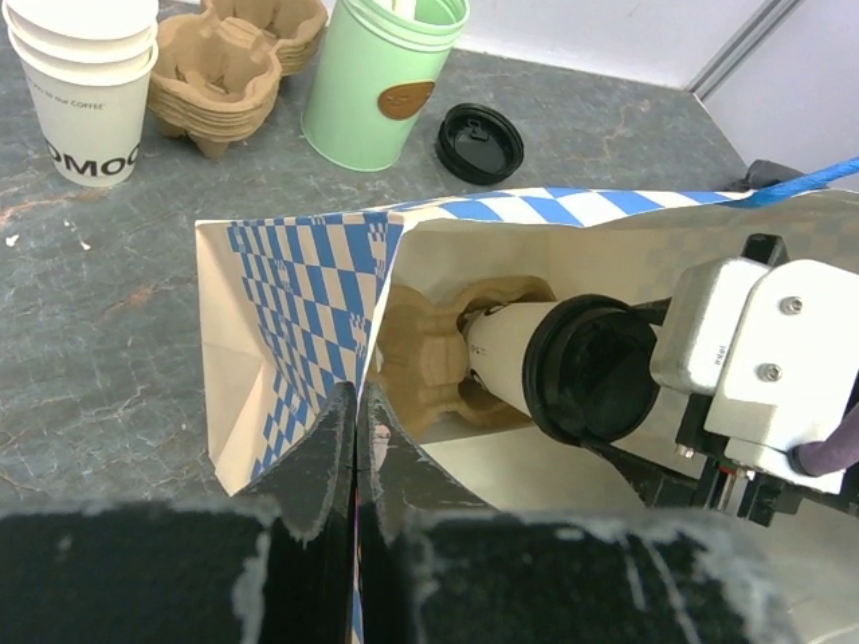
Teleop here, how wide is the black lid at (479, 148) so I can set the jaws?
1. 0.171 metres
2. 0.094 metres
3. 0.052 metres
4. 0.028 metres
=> 2
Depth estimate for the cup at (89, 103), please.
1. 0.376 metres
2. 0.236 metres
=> 1
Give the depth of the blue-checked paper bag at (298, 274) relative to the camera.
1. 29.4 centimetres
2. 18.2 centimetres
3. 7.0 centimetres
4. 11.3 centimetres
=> 2
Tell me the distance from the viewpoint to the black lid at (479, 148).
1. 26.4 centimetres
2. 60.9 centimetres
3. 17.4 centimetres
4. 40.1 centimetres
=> 2
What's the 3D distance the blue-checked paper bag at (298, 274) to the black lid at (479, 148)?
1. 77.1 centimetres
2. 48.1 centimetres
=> 2
